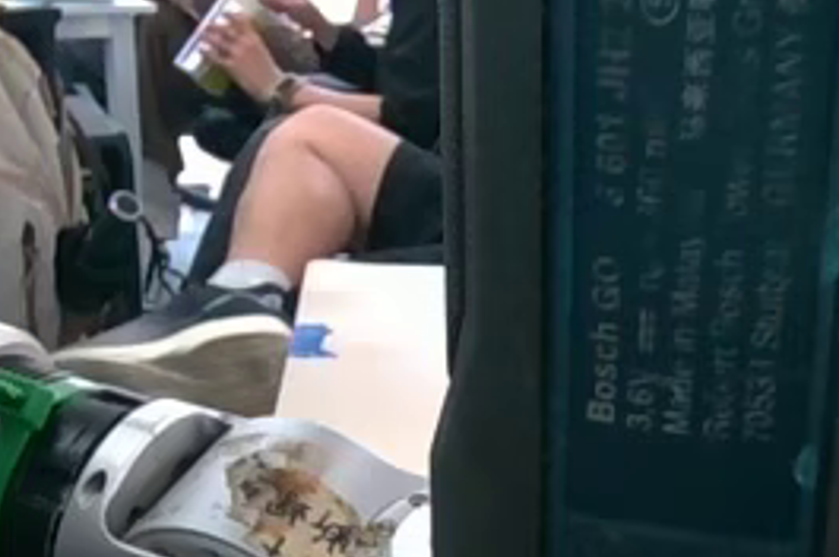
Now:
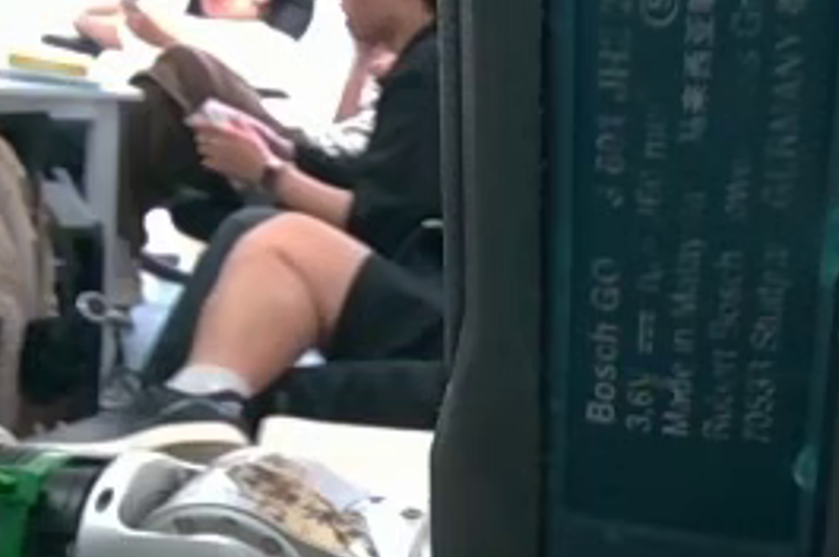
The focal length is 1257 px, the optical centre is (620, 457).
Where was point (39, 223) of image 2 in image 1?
[62, 128]
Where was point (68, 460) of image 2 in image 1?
moved
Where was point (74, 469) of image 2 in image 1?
moved
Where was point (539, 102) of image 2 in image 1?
on the gripper
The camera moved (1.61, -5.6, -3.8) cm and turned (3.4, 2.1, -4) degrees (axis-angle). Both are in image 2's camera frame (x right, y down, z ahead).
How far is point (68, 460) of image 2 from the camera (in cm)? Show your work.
Same point in image 1: it moved, so can't triangulate
Depth: about 34.2 cm
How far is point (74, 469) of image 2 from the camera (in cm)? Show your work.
Same point in image 1: it moved, so can't triangulate
Depth: about 33.7 cm
